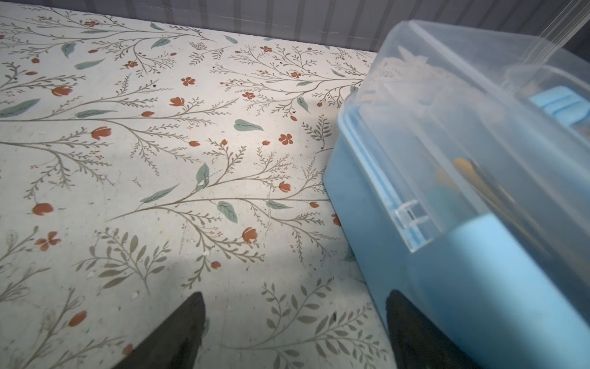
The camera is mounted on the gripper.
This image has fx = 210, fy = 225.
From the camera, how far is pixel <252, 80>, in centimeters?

28.0 centimeters

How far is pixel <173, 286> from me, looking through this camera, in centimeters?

13.4 centimeters

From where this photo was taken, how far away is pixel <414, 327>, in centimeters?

7.3 centimeters

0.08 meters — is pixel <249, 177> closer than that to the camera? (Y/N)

N

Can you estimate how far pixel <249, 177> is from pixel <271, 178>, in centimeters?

2.0 centimeters

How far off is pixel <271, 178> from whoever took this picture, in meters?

0.196 meters

